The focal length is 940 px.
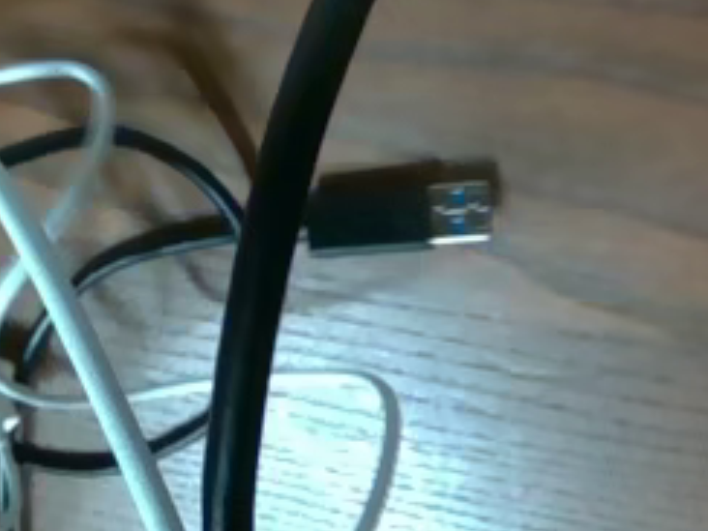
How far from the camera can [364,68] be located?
20.7 centimetres

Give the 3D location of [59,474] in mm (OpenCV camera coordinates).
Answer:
(-84, 59, 256)

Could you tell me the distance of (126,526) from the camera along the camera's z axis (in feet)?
0.841

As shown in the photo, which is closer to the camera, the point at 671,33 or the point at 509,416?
the point at 671,33

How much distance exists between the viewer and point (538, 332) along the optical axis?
0.712ft

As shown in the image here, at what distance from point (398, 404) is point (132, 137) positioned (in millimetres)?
90

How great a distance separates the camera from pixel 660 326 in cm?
21.1

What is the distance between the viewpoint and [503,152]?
0.678 ft

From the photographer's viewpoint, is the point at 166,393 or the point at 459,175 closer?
the point at 459,175

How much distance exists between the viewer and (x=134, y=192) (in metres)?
0.226

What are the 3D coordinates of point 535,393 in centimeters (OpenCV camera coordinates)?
(4.1, 3.0, 22.1)

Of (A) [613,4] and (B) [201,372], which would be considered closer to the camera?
(A) [613,4]

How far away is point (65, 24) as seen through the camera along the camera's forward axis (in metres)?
0.216

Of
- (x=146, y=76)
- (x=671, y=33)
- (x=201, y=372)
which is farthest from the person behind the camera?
(x=201, y=372)

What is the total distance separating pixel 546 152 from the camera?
0.673ft

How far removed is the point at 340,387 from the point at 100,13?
104mm

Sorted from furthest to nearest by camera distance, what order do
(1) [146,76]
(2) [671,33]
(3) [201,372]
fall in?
(3) [201,372]
(1) [146,76]
(2) [671,33]

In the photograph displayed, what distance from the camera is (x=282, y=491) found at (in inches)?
9.58

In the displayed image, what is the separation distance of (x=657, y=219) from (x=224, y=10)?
0.101m

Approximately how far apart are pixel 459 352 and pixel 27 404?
0.117 m

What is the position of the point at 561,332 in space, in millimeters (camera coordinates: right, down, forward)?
(45, 15, 216)

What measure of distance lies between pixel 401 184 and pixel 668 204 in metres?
0.054

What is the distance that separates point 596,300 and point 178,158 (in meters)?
0.098
